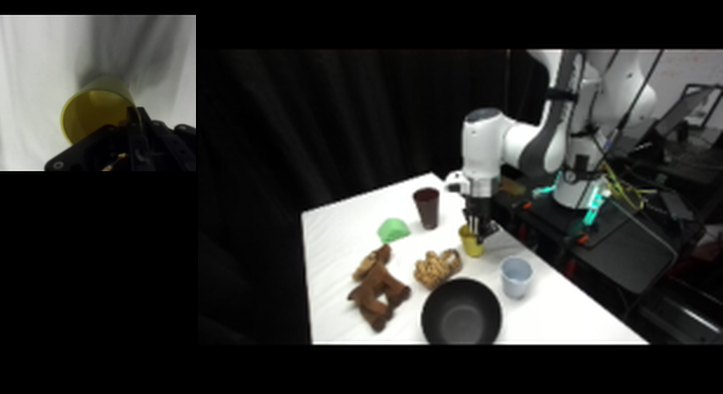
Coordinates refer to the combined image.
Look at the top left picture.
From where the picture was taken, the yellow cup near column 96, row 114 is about 202 millimetres away.
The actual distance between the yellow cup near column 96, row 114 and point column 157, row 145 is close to 112 millimetres.
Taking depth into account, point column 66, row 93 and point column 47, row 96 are 27 millimetres apart.
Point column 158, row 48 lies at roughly 190 millimetres from the camera.
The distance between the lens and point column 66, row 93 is 220 millimetres.
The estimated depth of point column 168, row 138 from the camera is 91 millimetres.
